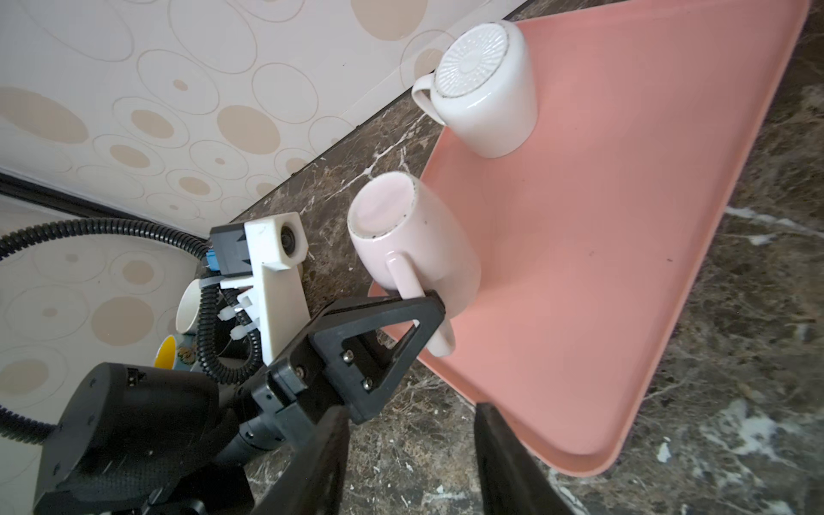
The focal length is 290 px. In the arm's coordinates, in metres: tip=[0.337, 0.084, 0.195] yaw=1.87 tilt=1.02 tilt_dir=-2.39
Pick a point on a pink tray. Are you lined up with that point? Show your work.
Pink tray: pixel (590, 215)
Going straight down, the gripper lands at: (539, 400)
Offset right in the picture ~ 0.066 m
Offset up in the picture ~ 0.137 m
Picture right, in the arm's axes = (cos(yaw), sin(yaw)) = (cos(1.87), sin(1.87)) = (-0.295, 0.956)
Picture up, in the arm's axes = (-sin(yaw), cos(yaw)) = (-0.956, -0.295)
Move = offset right * picture right + offset up * picture up = 0.066 * (-0.295, 0.956) + 0.137 * (-0.956, -0.295) = (-0.150, 0.023) m
New position = tip + move = (0.337, 0.084) + (-0.150, 0.023) = (0.187, 0.107) m
Length of the move = sqrt((-0.150)**2 + 0.023**2) = 0.152 m
Lined up (within 0.02 m)? 0.152 >= 0.02, so no
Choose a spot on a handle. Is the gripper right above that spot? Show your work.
Handle: pixel (425, 83)
Going straight down, the gripper lands at: (539, 400)
Offset right in the picture ~ -0.046 m
Offset up in the picture ~ 0.286 m
Picture right, in the arm's axes = (cos(yaw), sin(yaw)) = (cos(1.87), sin(1.87)) = (-0.295, 0.956)
Picture up, in the arm's axes = (-sin(yaw), cos(yaw)) = (-0.956, -0.295)
Move = offset right * picture right + offset up * picture up = -0.046 * (-0.295, 0.956) + 0.286 * (-0.956, -0.295) = (-0.260, -0.128) m
New position = tip + move = (0.337, 0.084) + (-0.260, -0.128) = (0.077, -0.044) m
Length of the move = sqrt((-0.260)**2 + (-0.128)**2) = 0.290 m
Lined up (within 0.02 m)? 0.290 >= 0.02, so no
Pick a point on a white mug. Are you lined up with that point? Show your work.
White mug: pixel (479, 84)
Going straight down, the gripper lands at: (539, 400)
Offset right in the picture ~ 0.012 m (measured in the arm's xy plane; from this camera angle, the point appears left of the landing spot)
Offset up in the picture ~ 0.233 m
Picture right, in the arm's axes = (cos(yaw), sin(yaw)) = (cos(1.87), sin(1.87)) = (-0.295, 0.956)
Picture up, in the arm's axes = (-sin(yaw), cos(yaw)) = (-0.956, -0.295)
Move = offset right * picture right + offset up * picture up = 0.012 * (-0.295, 0.956) + 0.233 * (-0.956, -0.295) = (-0.226, -0.057) m
New position = tip + move = (0.337, 0.084) + (-0.226, -0.057) = (0.111, 0.027) m
Length of the move = sqrt((-0.226)**2 + (-0.057)**2) = 0.233 m
Lined up (within 0.02 m)? 0.233 >= 0.02, so no
